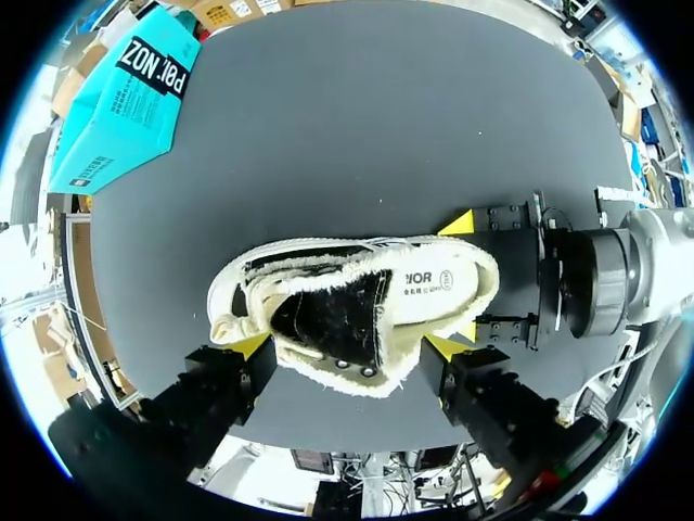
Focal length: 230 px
What is the distance between the camera and the shoe at (358, 299)?
~116 millimetres.
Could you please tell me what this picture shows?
A fuzzy-lined black and white shoe lies on a dark grey table between yellow-tipped black grippers, with a turquoise box near the table's edge.
How far away does the spot at (525, 334) sit from the point where this was shot?
~144 millimetres.
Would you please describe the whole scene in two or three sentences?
A wide-angle view looks down on a dark grey table, where a black and white shoe with a fluffy cream lining lies among black grippers with yellow tips. A turquoise box with a black label sits at the upper left. Around the table is a cluttered workspace with cardboard boxes, cables and equipment.
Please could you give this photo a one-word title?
Shoe
What is the Euclidean distance between the insole at (439, 284) and the shoe at (358, 299)?
~94 millimetres.
